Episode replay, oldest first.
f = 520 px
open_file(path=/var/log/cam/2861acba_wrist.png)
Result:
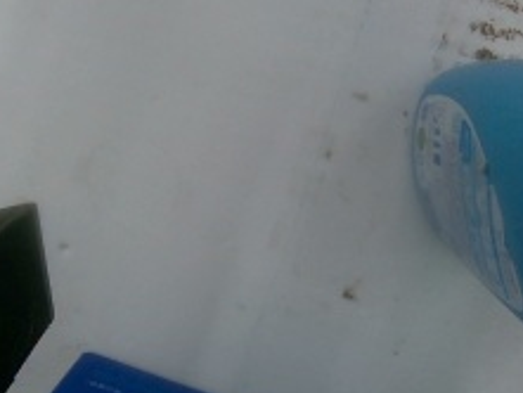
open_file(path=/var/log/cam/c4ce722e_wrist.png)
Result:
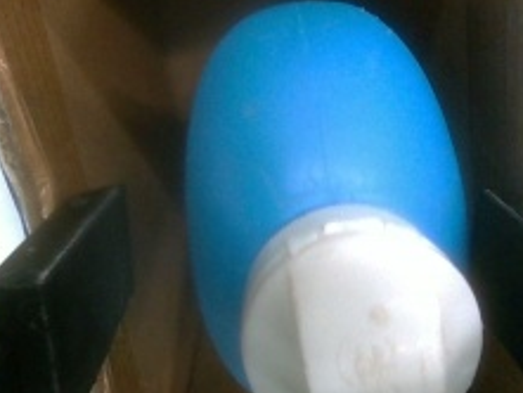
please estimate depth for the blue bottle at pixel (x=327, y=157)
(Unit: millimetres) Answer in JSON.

{"result_mm": 70}

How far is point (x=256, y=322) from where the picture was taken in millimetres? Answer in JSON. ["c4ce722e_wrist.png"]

{"result_mm": 69}

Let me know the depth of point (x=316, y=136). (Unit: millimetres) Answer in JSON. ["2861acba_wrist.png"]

{"result_mm": 256}

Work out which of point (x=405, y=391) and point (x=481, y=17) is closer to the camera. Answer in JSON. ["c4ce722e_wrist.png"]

{"result": "point (x=405, y=391)"}

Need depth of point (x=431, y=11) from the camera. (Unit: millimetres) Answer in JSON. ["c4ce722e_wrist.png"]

{"result_mm": 134}

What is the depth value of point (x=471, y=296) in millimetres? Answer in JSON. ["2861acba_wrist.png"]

{"result_mm": 270}

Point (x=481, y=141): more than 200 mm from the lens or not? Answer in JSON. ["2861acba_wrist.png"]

{"result": false}

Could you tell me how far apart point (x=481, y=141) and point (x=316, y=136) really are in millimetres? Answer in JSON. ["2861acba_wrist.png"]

{"result_mm": 114}

